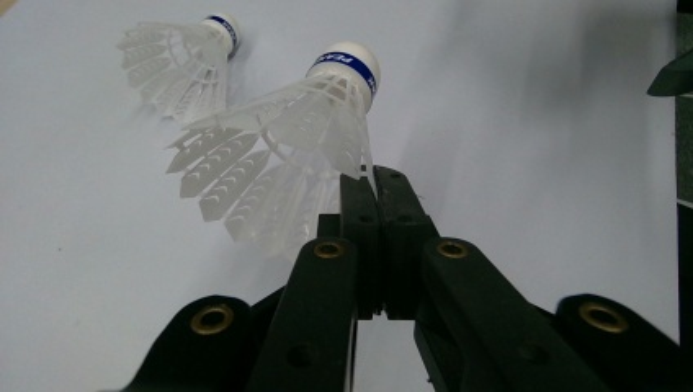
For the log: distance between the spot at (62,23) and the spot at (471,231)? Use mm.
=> 355 mm
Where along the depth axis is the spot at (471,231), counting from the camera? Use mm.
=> 178 mm
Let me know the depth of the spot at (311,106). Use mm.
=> 97 mm
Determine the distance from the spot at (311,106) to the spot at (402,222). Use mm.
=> 41 mm
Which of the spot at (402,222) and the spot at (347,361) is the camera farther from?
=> the spot at (402,222)
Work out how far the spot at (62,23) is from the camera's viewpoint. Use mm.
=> 290 mm
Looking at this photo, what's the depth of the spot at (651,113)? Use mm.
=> 198 mm
